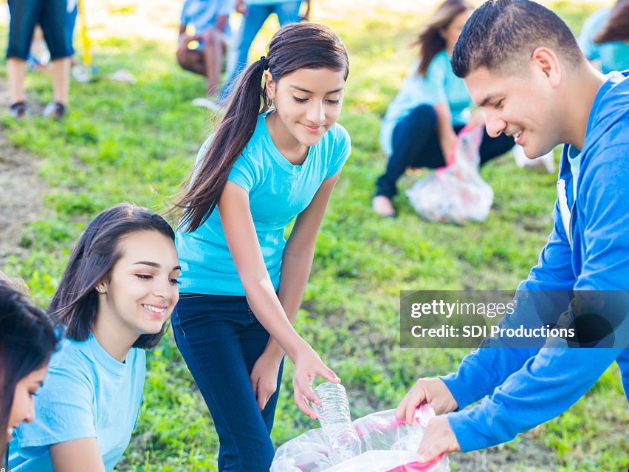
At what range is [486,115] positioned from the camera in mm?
1923

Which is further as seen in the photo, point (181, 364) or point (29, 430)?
point (181, 364)

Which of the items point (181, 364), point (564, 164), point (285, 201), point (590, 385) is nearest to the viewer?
point (590, 385)

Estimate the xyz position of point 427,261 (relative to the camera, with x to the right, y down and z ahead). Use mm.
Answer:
(677, 154, 4803)

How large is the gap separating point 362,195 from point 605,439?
2.63 m

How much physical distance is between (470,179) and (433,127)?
43cm

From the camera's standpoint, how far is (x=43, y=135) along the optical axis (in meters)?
5.83

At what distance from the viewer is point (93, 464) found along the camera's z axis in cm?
207

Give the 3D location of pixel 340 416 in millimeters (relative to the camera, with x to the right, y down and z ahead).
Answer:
(79, 543, 2431)

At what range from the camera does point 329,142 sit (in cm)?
263

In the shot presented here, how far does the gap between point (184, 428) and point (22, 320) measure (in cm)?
143

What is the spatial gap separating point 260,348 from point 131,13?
7778 millimetres

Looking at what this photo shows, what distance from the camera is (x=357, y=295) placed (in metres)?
4.40

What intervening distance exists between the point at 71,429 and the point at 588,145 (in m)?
1.43

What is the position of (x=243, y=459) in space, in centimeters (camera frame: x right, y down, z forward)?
(-21, 65, 235)

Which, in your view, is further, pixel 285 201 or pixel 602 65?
pixel 602 65

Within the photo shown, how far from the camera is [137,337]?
7.79 ft

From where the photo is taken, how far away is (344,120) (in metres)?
6.94

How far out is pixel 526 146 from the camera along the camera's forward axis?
6.27 feet

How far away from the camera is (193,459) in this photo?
2977mm

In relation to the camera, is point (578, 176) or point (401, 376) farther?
point (401, 376)

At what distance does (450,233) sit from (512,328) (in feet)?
9.85

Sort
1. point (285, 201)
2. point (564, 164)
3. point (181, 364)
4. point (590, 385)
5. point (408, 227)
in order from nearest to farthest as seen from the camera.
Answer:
point (590, 385), point (564, 164), point (285, 201), point (181, 364), point (408, 227)
